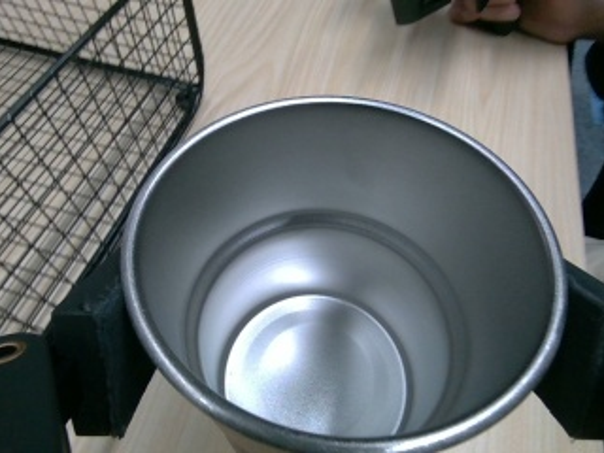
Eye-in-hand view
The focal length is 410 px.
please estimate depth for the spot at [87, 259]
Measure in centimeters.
22.8
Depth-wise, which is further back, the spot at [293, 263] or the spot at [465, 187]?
spot at [293, 263]
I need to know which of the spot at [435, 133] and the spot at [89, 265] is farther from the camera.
spot at [89, 265]
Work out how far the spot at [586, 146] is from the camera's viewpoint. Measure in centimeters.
119.5
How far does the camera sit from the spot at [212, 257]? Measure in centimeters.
9.6
